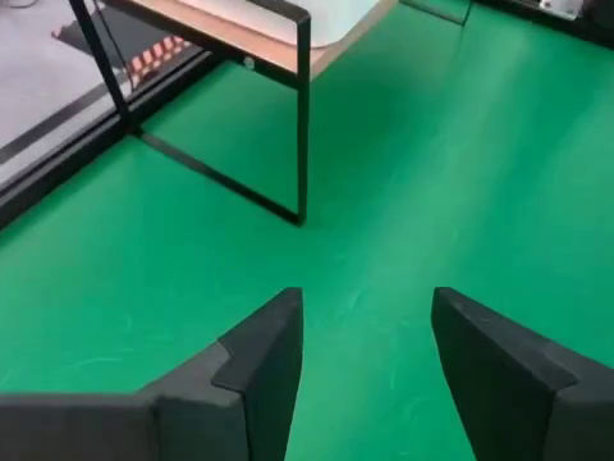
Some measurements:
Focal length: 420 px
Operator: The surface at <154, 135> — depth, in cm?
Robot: Roughly 40.6 cm.
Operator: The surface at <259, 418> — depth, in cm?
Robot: Roughly 6.5 cm.
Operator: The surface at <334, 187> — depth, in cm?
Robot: Roughly 37.2 cm.
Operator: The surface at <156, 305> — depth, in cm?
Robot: Roughly 30.9 cm.
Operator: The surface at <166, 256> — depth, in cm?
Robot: Roughly 33.2 cm.
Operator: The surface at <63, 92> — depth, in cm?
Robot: Roughly 183.0 cm.
